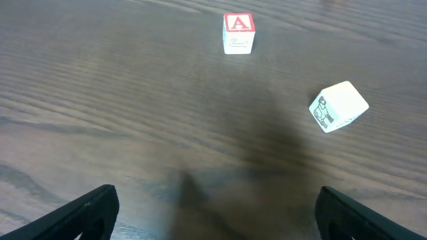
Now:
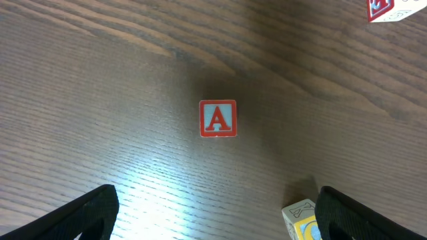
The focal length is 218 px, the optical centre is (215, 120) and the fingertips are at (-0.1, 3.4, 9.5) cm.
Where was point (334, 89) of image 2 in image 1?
[326, 27]
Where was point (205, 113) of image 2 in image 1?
[229, 19]
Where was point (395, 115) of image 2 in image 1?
[383, 41]
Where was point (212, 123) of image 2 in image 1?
[235, 25]
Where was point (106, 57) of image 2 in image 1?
[152, 14]
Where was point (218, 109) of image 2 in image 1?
[238, 17]
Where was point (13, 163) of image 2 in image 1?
[64, 74]
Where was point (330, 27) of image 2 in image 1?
out of view
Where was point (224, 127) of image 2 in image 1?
[245, 27]
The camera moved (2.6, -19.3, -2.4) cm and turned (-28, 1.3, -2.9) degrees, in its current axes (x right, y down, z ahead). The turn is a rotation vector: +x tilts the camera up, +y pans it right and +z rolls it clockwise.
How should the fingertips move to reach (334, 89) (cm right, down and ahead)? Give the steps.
In image 1: (326, 27)
Lens distortion: small
Corrected for the turn = (326, 27) rotated by (28, -1.3, 2.9) degrees = (377, -137)
Disparity in y = -137 − 89 = -226 px
Pixels from centre = -137 − 120 = -257 px
Depth = (focal length × move down − pixels from centre × move ahead) ÷ disparity = (218 × (-19.3) − (-257) × (-2.4)) ÷ (-226) = (-4207.4 − 616.8) ÷ (-226) = -4824.2 ÷ (-226) = 21.3 cm
Right of the camera = (x − centre x) × depth ÷ focal length = (334 − 215) × 21.3 ÷ 218 = 11.6 cm
Down from the camera = (y − centre y) × depth ÷ focal length = (89 − 120) × 21.3 ÷ 218 = -3.0 cm
From the fingertips = (right, down, depth) − fingertips = (11.6, -3.0, 21.3) − (-0.1, 3.4, 9.5) = (11.7, -6.4, 11.8) cm
Between the fingers? no
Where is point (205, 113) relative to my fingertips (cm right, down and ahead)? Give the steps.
In image 1: (229, 19)
Lens distortion: small
Corrected for the turn = (229, 19) rotated by (28, -1.3, 2.9) degrees = (241, -166)
Disparity in y = -166 − 113 = -279 px
Pixels from centre = -166 − 120 = -286 px
Depth = (focal length × move down − pixels from centre × move ahead) ÷ disparity = (218 × (-19.3) − (-286) × (-2.4)) ÷ (-279) = (-4207.4 − 686.4) ÷ (-279) = -4893.8 ÷ (-279) = 17.5 cm
Right of the camera = (x − centre x) × depth ÷ focal length = (205 − 215) × 17.5 ÷ 218 = -0.8 cm
Down from the camera = (y − centre y) × depth ÷ focal length = (113 − 120) × 17.5 ÷ 218 = -0.6 cm
From the fingertips = (right, down, depth) − fingertips = (-0.8, -0.6, 17.5) − (-0.1, 3.4, 9.5) = (-0.7, -4.0, 8.0) cm
Between the fingers? no
